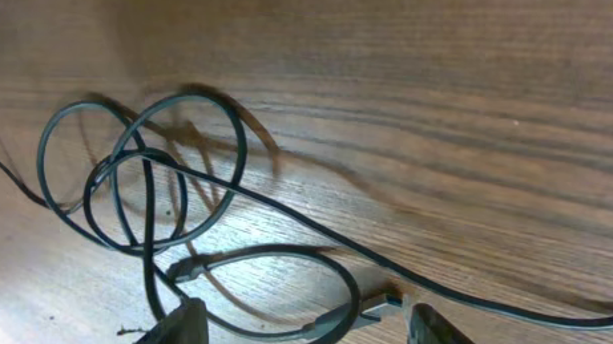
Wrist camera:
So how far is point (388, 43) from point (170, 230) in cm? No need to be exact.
The distance is about 17 cm.
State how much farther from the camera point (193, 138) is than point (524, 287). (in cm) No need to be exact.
That's about 7 cm.
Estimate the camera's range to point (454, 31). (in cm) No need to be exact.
Approximately 14 cm.
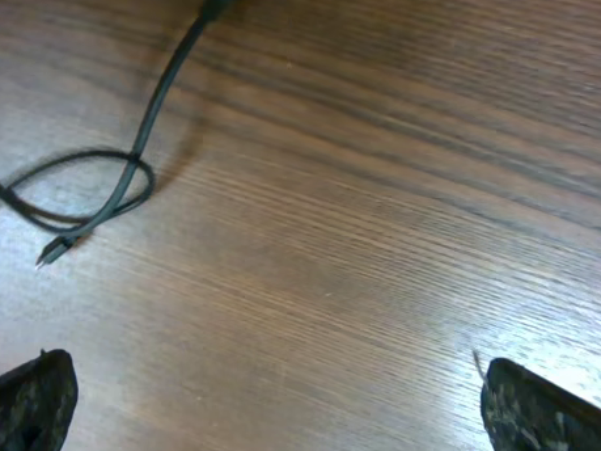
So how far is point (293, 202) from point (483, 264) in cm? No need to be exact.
The distance is about 8 cm.
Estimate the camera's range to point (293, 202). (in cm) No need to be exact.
Approximately 17 cm.
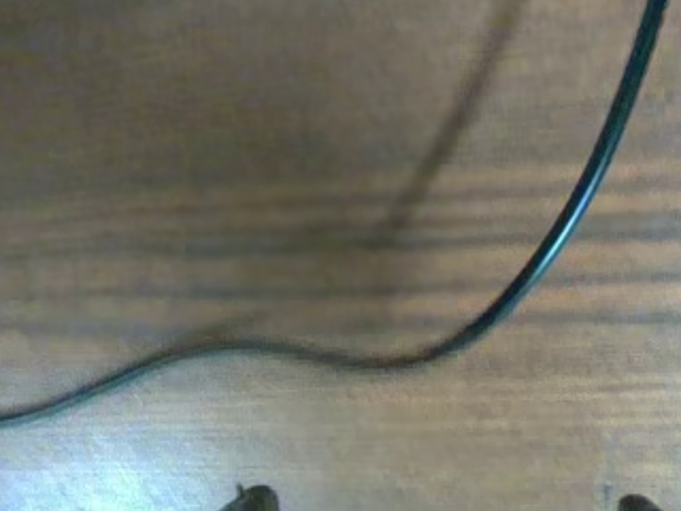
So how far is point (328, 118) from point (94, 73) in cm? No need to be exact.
The distance is about 7 cm.
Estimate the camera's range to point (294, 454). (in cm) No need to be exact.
Approximately 18 cm.
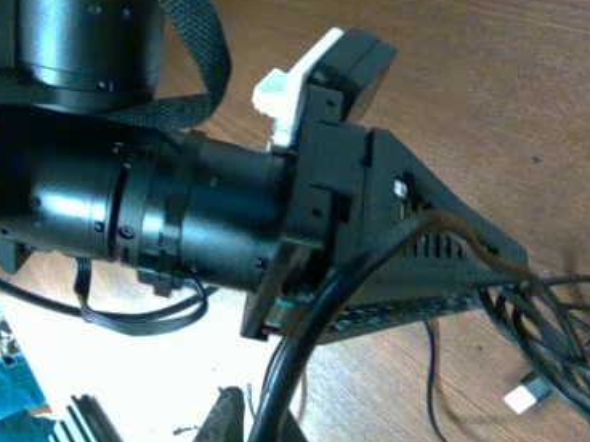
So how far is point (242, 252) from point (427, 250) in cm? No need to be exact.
The distance is about 6 cm.
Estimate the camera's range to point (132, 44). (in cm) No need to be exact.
Approximately 16 cm.
